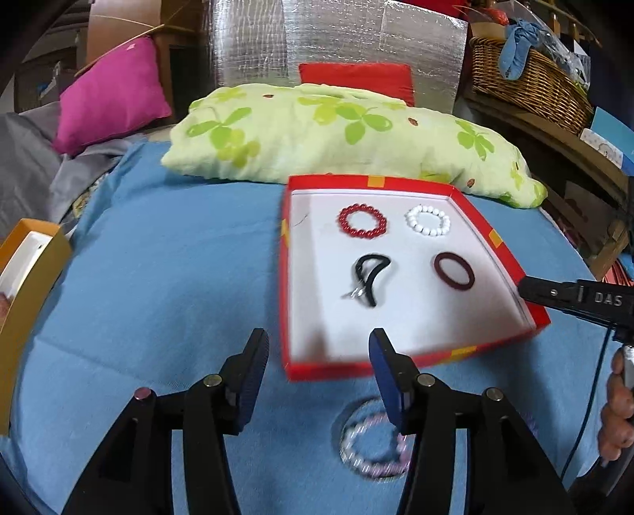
> How far is the red box located at (283, 277) from the blue bed cover located at (159, 277)?
5.8 inches
> I wonder if the red box located at (283, 277) is further away from the camera than the blue bed cover located at (159, 277).
No
> Compare the spot at (220, 279) with the spot at (169, 182): which one is closer to the camera?
The spot at (220, 279)
> Answer this for the image: the spot at (500, 252) closer to the camera than the spot at (143, 193)?
Yes
